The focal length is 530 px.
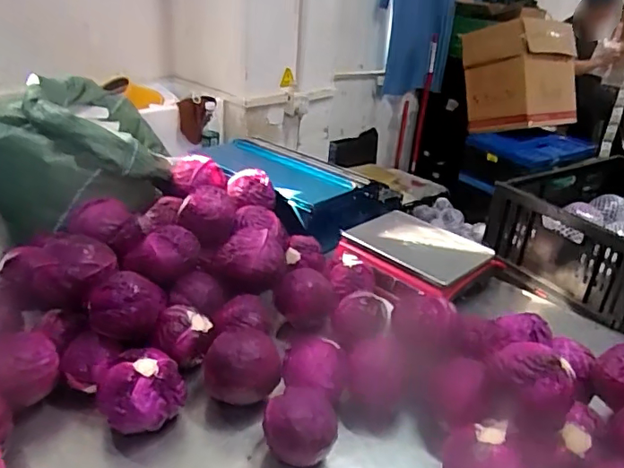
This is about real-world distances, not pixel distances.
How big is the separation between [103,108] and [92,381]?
1006 millimetres

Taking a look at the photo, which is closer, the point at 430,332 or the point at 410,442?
the point at 410,442

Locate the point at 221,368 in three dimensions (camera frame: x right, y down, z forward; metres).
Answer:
(-0.142, 0.212, 0.835)

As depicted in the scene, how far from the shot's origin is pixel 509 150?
2709 mm

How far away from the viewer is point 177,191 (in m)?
1.24

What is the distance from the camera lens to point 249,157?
1648 mm

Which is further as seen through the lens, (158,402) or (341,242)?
(341,242)

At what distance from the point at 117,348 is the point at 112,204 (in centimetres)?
32.8

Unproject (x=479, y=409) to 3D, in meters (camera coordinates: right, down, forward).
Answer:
(0.267, 0.279, 0.847)

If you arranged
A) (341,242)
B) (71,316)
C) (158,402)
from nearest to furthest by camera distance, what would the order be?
(158,402) → (71,316) → (341,242)

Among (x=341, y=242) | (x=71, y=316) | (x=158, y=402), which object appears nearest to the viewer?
(x=158, y=402)

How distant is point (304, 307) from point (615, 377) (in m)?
0.55

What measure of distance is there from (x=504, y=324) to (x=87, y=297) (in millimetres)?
702

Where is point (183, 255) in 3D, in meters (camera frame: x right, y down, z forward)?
(-0.254, 0.042, 1.040)

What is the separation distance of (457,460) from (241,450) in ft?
1.04

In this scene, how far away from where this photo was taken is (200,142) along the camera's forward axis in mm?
1890

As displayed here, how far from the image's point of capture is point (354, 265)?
3.804ft

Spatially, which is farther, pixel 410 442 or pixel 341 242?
pixel 341 242

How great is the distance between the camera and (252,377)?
847 millimetres

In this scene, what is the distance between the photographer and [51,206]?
119.4 cm

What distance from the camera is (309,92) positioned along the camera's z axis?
2.31 meters

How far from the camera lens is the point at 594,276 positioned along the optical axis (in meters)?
1.22

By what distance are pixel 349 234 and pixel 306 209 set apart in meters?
0.12
